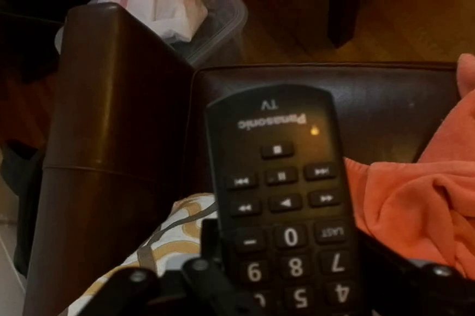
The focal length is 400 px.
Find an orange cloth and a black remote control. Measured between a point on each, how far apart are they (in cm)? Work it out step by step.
Orange cloth: at (427, 202), depth ≈ 49.3 cm
Black remote control: at (286, 225), depth ≈ 13.8 cm
Offset across the image ≈ 24.7 cm
Depth offset = 49.3 - 13.8 = 35.5 cm
Total distance = √(offset across the image² + depth offset²) = √(24.7² + 35.5²) = 43.2 cm
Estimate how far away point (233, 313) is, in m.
0.093
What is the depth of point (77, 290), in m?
0.556
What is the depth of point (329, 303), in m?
0.133
